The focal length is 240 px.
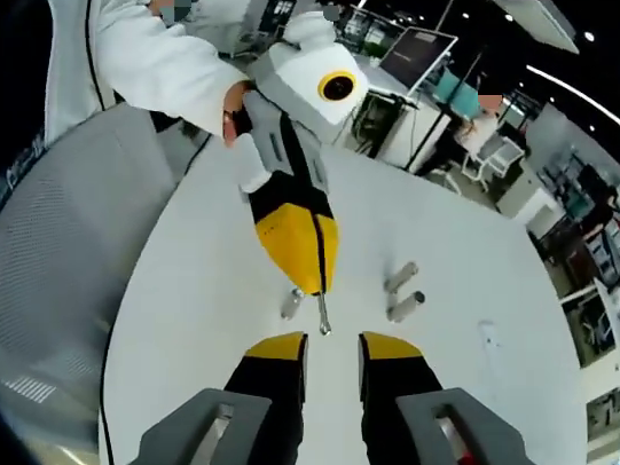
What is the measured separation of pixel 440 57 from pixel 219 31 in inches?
166.68

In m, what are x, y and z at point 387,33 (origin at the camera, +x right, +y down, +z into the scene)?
(1.538, -4.067, 3.529)

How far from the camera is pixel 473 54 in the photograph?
1.136m

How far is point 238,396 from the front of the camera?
0.061 meters

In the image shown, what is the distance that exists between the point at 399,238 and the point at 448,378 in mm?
269

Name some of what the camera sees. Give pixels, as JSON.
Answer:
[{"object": "cotter pin", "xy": [323, 316]}]

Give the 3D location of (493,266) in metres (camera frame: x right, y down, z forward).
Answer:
(0.464, 0.090, 0.486)

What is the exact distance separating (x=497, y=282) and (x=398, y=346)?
1.832ft

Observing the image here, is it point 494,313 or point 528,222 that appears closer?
point 494,313

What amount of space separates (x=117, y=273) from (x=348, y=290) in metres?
0.330

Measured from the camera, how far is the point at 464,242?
1.660ft

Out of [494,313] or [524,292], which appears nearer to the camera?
[494,313]

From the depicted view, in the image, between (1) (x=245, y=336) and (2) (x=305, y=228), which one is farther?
(1) (x=245, y=336)

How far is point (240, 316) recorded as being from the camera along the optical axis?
266 mm

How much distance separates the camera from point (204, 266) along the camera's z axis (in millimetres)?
292

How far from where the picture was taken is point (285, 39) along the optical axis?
0.422 ft

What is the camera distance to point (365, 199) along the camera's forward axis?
483mm

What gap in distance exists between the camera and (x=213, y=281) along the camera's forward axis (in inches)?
11.14
